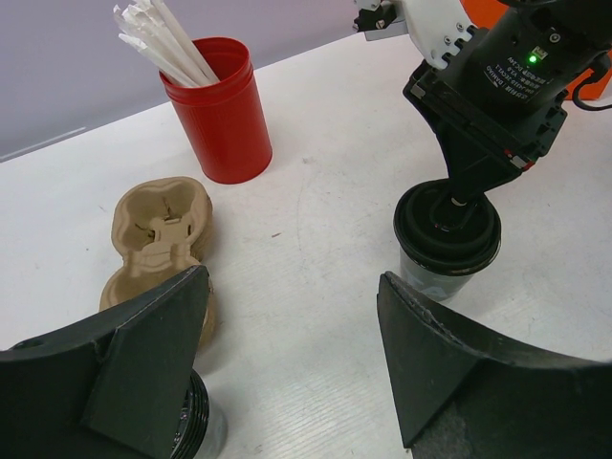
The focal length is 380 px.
In the frame, the cup relative to the top round black plastic lid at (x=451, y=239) is on the left.
Vertical direction of the cup from the top round black plastic lid in the frame: up
